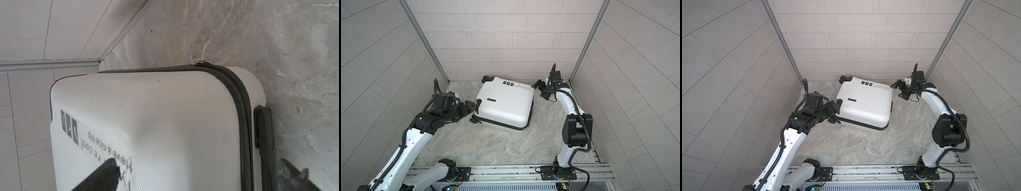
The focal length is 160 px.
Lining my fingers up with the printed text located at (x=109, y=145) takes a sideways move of 3 in to the left.
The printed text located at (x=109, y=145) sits 5 in from the camera.
